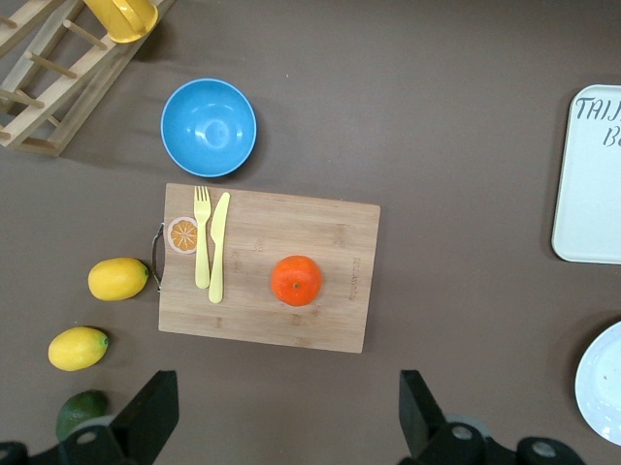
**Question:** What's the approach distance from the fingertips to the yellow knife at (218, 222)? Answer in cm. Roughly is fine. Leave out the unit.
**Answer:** 41

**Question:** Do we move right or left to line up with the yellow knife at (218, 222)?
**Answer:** left

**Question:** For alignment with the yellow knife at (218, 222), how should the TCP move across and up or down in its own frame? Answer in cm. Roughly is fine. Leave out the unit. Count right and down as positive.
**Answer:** (-13, -5)

